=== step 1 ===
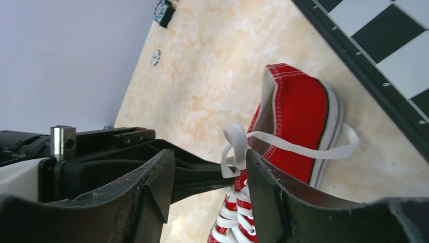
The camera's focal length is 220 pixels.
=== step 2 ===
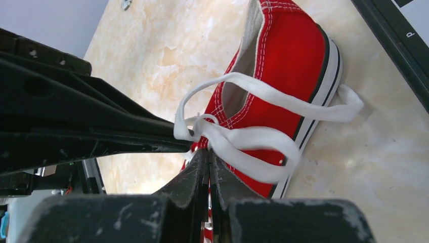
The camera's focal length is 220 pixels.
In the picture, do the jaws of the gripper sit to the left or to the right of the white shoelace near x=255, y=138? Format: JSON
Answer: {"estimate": "left"}
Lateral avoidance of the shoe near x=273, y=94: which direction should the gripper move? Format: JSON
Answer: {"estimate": "left"}
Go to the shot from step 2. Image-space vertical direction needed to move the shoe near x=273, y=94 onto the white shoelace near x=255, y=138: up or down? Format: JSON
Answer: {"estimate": "down"}
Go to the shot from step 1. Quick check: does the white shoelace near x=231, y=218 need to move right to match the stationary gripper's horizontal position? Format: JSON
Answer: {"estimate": false}
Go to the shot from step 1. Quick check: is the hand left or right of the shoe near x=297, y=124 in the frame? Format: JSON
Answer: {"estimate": "left"}
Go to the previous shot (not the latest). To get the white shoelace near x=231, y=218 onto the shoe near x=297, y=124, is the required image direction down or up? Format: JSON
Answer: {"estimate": "up"}
